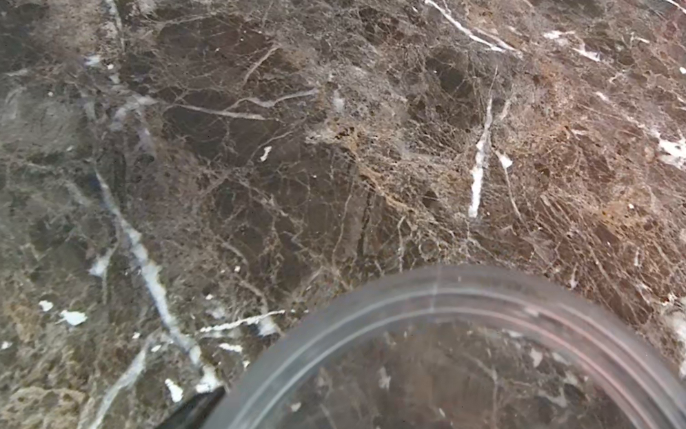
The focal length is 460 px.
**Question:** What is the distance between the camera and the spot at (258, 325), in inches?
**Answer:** The spot at (258, 325) sits about 7.9 in away.

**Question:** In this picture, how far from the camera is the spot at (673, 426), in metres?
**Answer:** I'd estimate 0.089 m.

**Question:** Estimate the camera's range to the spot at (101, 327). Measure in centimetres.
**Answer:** It's roughly 20.5 cm from the lens.

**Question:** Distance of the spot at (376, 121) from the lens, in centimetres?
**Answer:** Roughly 25.7 cm.

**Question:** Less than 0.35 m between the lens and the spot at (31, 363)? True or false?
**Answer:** True.

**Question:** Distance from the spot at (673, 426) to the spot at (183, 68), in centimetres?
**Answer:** Looks like 27.4 cm.

